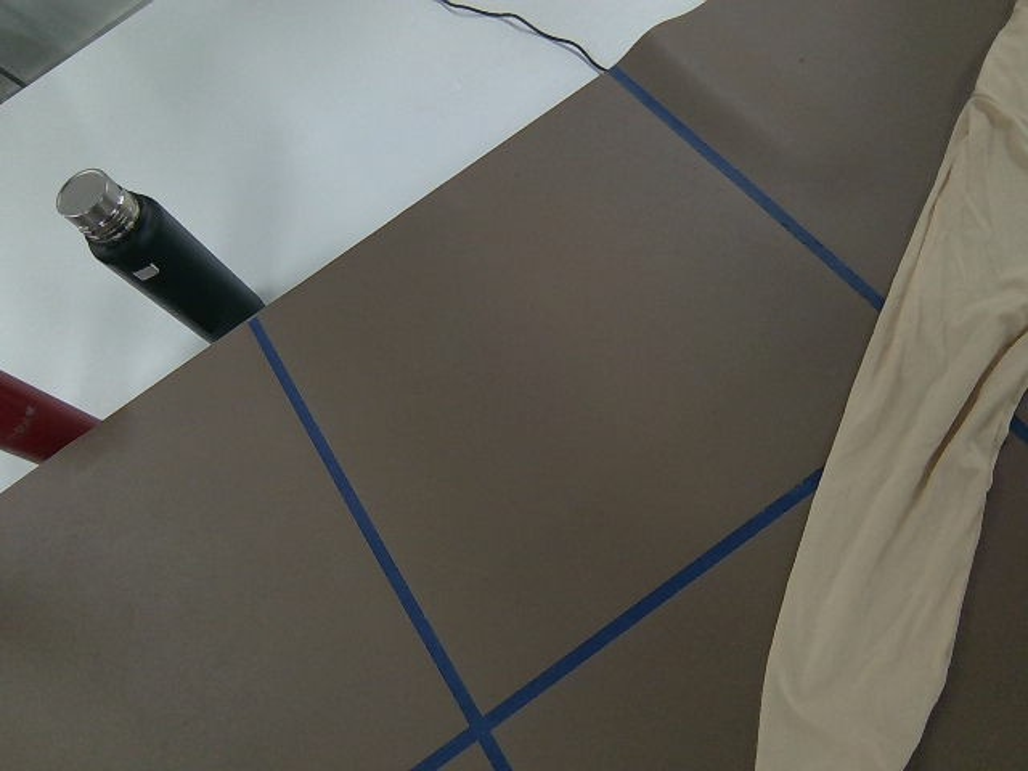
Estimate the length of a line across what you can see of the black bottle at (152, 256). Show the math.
Physical span ≈ 6.8 cm
Opposite edges: (129, 281), (182, 225)
Span in pixels = sqrt((182 - 129)^2 + (281 - 225)^2) = 77 px
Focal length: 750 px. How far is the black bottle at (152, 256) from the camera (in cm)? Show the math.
Distance from the camera = focal length * physical span / span in pixels = 750 * 6.8 / 77 = 66.2 cm
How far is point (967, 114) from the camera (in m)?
0.58
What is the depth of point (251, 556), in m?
0.58
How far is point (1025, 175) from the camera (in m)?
0.55
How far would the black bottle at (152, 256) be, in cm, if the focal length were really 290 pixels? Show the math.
Distance from the camera = focal length * physical span / span in pixels = 290 * 6.8 / 77 = 25.6 cm
